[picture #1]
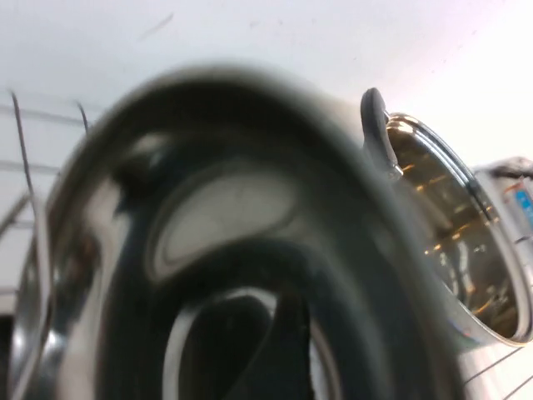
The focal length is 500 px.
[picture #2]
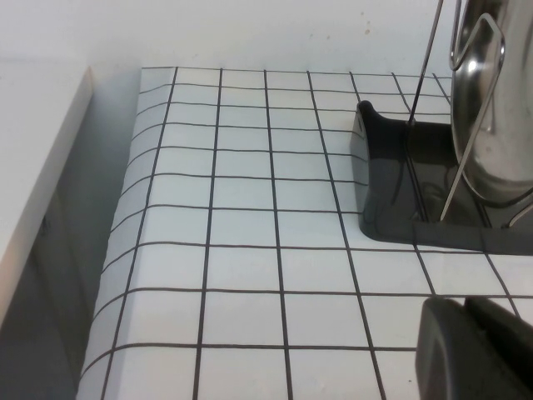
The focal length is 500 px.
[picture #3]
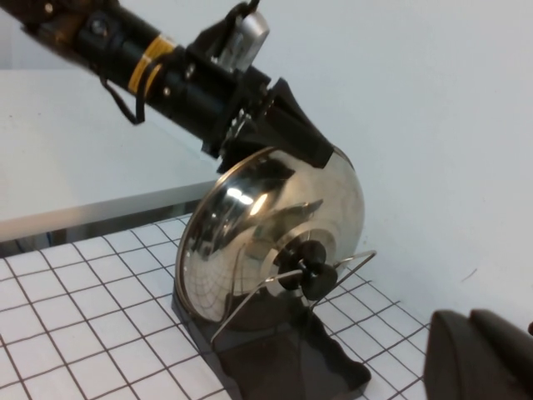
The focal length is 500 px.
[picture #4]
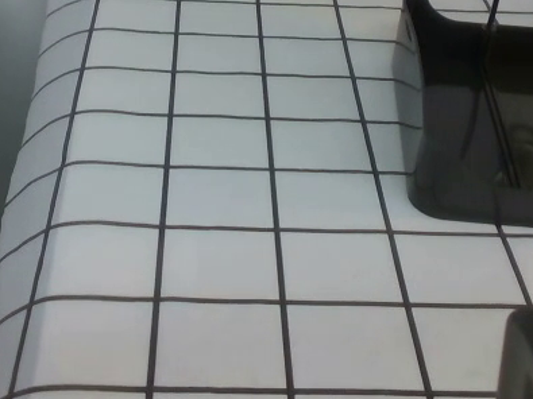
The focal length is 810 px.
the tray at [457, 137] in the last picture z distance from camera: 42.5cm
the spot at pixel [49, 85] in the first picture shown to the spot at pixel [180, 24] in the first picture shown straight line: 11.4cm
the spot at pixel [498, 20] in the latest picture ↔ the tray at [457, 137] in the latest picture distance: 12.7cm
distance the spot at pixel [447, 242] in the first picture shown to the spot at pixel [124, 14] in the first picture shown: 36.8cm
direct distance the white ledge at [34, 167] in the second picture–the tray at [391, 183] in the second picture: 29.3cm
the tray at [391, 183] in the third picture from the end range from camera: 43.1cm
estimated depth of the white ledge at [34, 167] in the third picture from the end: 40.3cm
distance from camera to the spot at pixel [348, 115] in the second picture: 51.4cm
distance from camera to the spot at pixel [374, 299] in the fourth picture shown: 34.4cm
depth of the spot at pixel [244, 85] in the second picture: 54.6cm
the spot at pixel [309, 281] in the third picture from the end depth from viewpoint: 34.6cm
